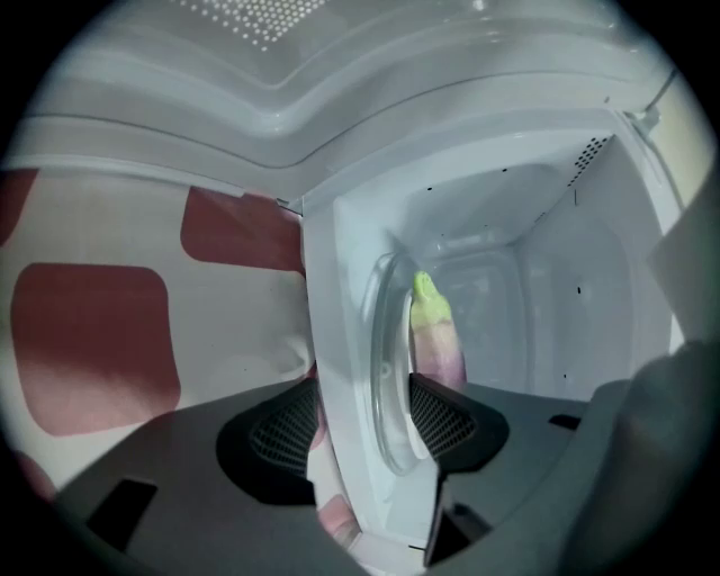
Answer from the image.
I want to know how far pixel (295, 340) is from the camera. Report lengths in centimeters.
11.3 centimeters.
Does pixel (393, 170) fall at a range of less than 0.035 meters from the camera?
No.
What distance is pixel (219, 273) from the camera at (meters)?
0.078 meters.
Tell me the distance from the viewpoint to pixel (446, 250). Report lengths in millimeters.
253 millimeters.
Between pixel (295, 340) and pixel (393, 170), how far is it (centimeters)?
12.3 centimeters.
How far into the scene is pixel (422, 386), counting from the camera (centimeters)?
8.0 centimeters.
